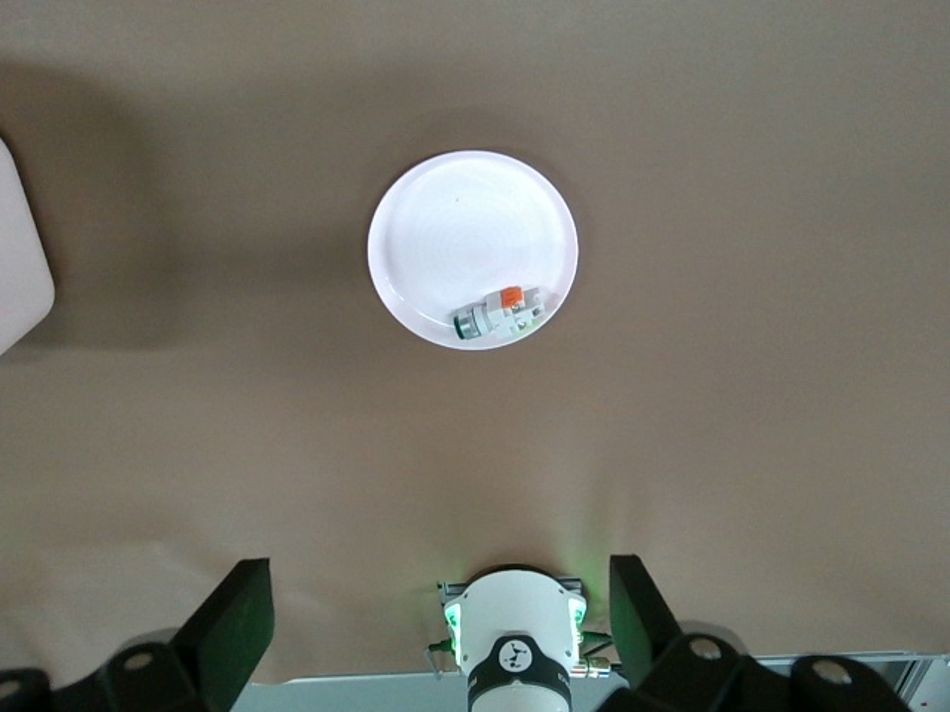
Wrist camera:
[request] to reach the plate at (472, 223) the gripper should move how much each direction in its frame
[A] 0.4 inches right, 5.4 inches up, 14.2 inches forward [B] 0.4 inches right, 5.4 inches down, 14.2 inches forward
[reply] A
